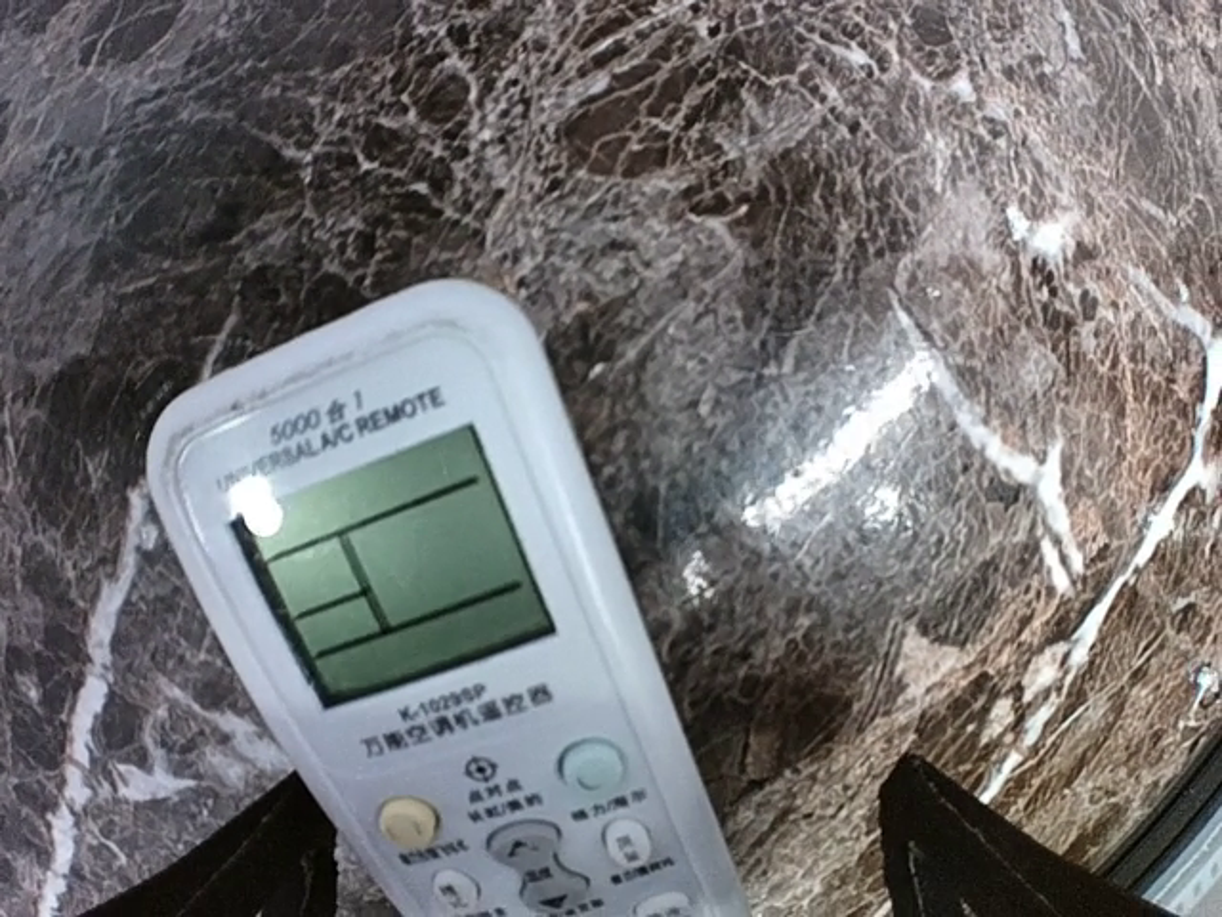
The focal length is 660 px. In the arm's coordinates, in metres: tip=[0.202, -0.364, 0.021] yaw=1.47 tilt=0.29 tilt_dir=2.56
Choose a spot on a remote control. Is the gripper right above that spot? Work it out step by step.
Remote control: pixel (443, 640)
Going straight down, the gripper lands at: (610, 808)
Offset right in the image ≈ -0.020 m
Offset up in the image ≈ 0.037 m
Image right, in the arm's axes = (cos(yaw), sin(yaw)) = (cos(1.47), sin(1.47)) = (0.101, 0.995)
Image up, in the arm's axes = (-sin(yaw), cos(yaw)) = (-0.995, 0.101)
Move = offset right × image right + offset up × image up = -0.020 × (0.101, 0.995) + 0.037 × (-0.995, 0.101) = (-0.039, -0.016) m
New position = tip + move = (0.202, -0.364) + (-0.039, -0.016) = (0.163, -0.380) m
Distance to move = √((-0.039)² + (-0.016)²) = 0.042 m
Lined up (within 0.02 m)? 0.042 ≥ 0.02, so no
